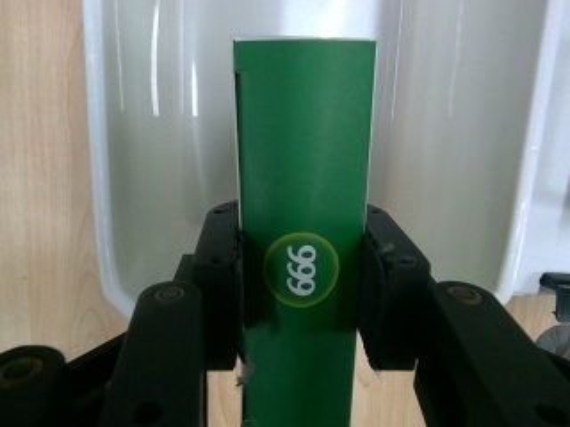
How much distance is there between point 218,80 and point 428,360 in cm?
23.4

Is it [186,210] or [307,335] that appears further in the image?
[186,210]

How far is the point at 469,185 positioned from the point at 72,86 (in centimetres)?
29.0

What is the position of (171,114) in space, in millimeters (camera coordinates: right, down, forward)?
(-79, -69, 264)

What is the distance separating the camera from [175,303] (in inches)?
2.75

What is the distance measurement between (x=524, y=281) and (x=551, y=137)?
10.3 cm

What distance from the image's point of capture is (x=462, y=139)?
283 mm

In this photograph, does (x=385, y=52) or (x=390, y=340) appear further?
(x=385, y=52)

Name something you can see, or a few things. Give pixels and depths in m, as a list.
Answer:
- green box (305, 178): 0.084 m

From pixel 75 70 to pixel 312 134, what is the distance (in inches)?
9.49

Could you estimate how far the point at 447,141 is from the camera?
0.934 feet

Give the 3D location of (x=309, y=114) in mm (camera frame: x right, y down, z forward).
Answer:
(5, -21, 81)

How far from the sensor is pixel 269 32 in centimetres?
25.9

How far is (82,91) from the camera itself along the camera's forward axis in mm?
257

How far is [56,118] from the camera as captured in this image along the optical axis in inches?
10.21

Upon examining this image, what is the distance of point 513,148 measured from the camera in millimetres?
271

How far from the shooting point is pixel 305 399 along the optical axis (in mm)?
98
